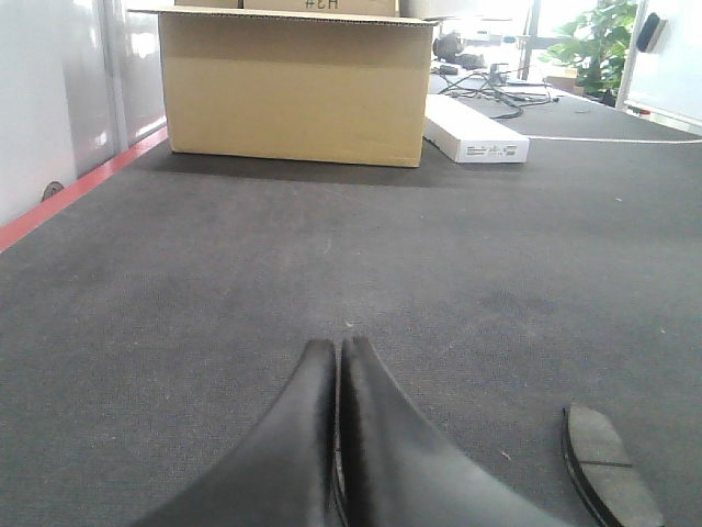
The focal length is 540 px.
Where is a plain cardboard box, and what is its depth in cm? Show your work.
Position in the image: (294, 88)
Opposite edges: (163, 78), (425, 93)
Span in pixels = sqrt((425 - 163)^2 + (93 - 78)^2) = 262 px
Physical span: about 44.7 cm
Distance = focal length * physical span / span in pixels = 540 * 44.7 / 262 = 92.1 cm
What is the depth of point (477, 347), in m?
0.447
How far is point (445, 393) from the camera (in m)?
0.392
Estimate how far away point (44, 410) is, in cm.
36.2
